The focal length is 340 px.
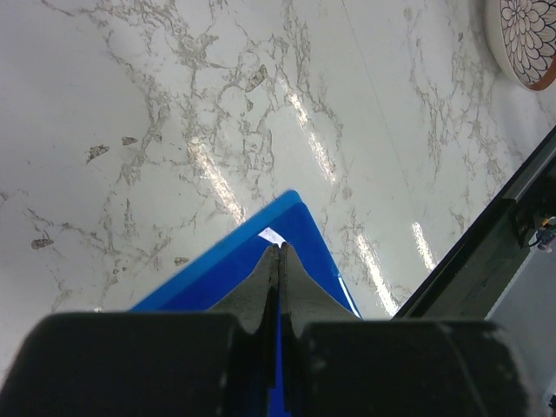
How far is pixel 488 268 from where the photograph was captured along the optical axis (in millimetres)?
495

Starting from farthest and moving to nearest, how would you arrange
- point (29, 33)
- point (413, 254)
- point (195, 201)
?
point (413, 254) → point (195, 201) → point (29, 33)

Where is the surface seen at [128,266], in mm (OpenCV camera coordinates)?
(-104, 38, 228)

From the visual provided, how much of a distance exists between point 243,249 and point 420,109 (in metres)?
0.251

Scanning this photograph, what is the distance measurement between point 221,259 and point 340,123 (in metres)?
0.162

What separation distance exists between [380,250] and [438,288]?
0.131 m

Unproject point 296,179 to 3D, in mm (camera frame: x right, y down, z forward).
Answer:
(12, -26, 293)

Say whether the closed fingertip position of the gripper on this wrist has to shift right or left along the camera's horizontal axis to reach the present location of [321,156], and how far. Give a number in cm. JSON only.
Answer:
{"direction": "right", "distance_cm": 3.5}

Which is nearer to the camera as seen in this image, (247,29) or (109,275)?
(109,275)

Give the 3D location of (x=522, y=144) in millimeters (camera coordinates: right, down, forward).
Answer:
(366, -99, 514)

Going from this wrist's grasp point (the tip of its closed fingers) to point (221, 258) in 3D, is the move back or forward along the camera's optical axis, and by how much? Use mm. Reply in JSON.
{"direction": "forward", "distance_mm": 113}

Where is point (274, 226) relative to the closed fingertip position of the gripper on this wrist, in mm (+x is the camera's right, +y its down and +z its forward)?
(-6, -5, 136)

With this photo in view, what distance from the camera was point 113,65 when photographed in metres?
0.208

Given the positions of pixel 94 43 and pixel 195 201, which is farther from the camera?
pixel 195 201

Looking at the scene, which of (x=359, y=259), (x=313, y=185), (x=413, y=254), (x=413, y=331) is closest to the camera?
(x=413, y=331)

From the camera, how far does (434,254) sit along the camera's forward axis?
423mm

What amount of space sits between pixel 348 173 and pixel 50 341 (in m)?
0.309

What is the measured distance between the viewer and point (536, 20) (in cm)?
46.7

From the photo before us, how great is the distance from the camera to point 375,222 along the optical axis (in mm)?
355

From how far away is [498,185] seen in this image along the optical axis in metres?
0.488

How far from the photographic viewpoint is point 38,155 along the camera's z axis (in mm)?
193

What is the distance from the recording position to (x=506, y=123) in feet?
1.566

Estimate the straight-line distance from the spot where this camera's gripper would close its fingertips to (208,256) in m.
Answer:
0.122

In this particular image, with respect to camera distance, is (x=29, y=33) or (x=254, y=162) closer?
(x=29, y=33)

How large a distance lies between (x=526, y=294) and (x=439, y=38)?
0.462m

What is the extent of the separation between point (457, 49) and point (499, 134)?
0.149 metres

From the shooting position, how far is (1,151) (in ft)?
0.605
